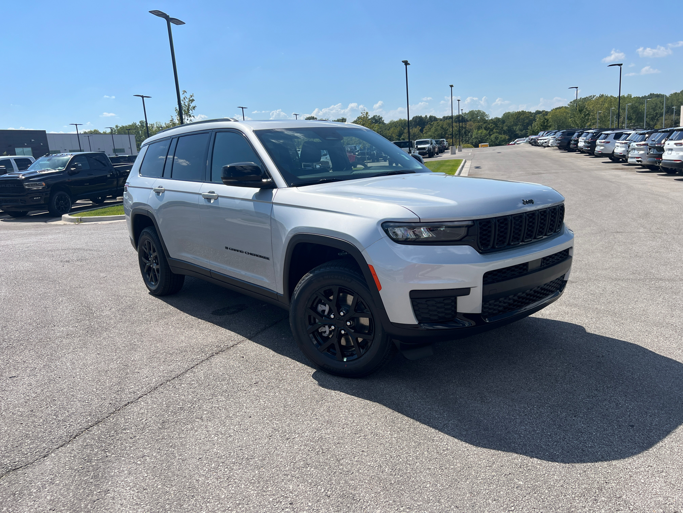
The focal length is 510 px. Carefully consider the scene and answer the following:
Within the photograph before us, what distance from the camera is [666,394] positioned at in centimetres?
328

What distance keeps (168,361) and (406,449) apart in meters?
2.28

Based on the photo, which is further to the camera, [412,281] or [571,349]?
[571,349]

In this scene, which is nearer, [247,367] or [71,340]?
[247,367]

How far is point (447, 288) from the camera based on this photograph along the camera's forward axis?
3109 mm

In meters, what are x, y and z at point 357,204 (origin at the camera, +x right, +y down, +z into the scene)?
(0.11, -0.35, 3.41)

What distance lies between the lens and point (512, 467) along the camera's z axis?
263cm

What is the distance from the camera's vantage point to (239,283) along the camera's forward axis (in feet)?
14.9

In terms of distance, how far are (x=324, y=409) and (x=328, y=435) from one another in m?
0.32

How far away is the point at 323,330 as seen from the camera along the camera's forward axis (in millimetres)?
3826

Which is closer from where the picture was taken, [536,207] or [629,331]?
[536,207]

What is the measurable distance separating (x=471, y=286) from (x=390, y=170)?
6.08ft

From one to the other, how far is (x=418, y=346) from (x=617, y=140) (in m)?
31.9

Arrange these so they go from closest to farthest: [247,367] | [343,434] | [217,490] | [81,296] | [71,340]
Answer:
1. [217,490]
2. [343,434]
3. [247,367]
4. [71,340]
5. [81,296]

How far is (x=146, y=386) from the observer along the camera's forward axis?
378cm

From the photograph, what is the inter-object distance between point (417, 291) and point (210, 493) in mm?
1599

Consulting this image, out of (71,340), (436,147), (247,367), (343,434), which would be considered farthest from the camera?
(436,147)

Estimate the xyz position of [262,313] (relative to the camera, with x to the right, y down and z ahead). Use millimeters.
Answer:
(-840, 609, 5363)

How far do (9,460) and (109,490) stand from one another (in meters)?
0.80

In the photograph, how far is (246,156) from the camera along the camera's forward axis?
4.38 metres

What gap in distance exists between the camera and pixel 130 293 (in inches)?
250

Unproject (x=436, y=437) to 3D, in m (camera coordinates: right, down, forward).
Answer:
(0.55, 1.05, 2.94)

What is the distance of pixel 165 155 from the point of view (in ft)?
18.6
